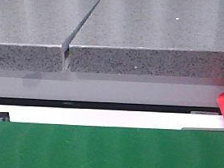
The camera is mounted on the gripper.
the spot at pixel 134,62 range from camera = 53 cm
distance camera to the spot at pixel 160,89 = 56 cm
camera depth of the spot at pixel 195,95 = 56 cm
